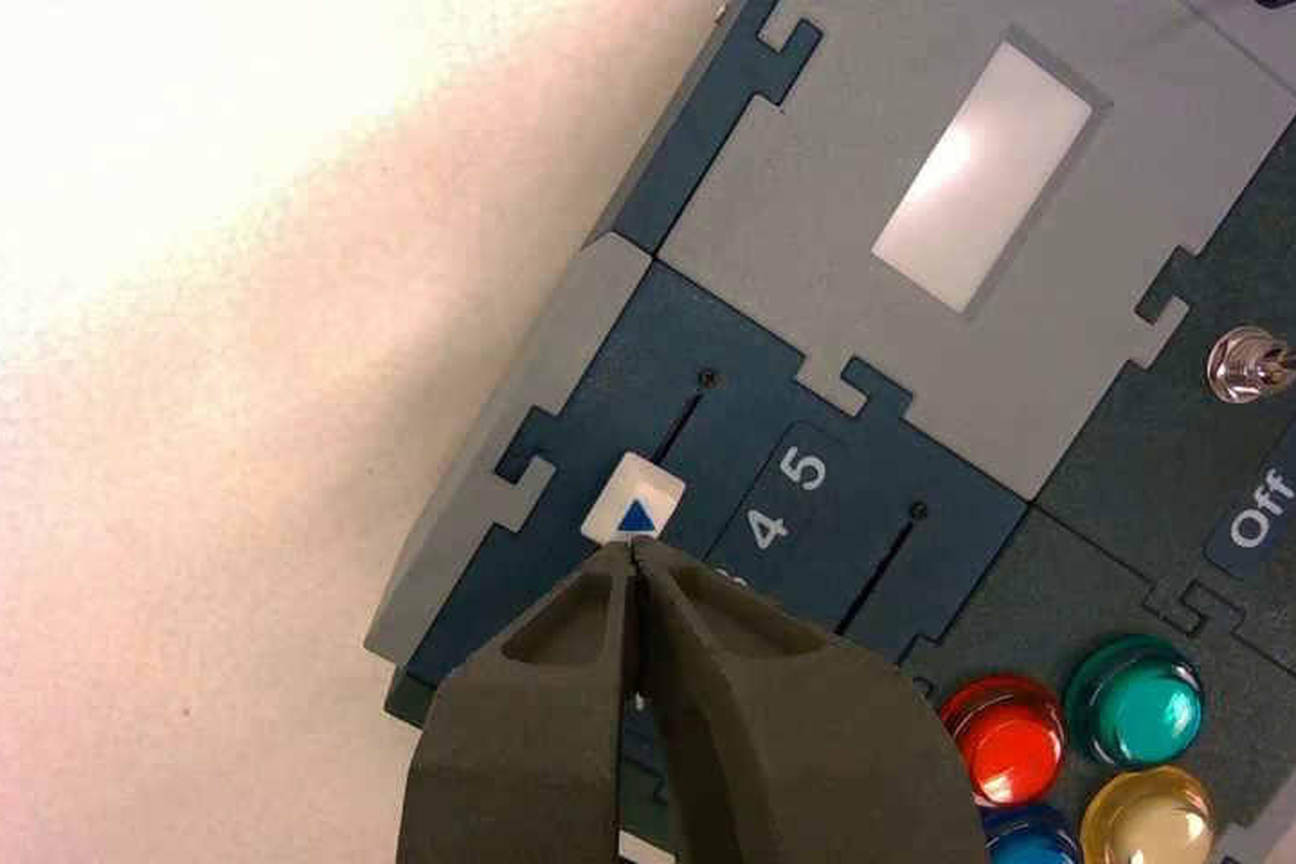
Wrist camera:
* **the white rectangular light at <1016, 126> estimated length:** 1.9 inches
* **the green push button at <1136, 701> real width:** 1.2 inches
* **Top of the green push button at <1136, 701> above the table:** 3.8 inches
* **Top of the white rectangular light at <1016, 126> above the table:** 3.4 inches
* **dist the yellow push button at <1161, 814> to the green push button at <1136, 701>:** 1.2 inches
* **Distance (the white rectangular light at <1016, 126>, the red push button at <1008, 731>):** 5.0 inches
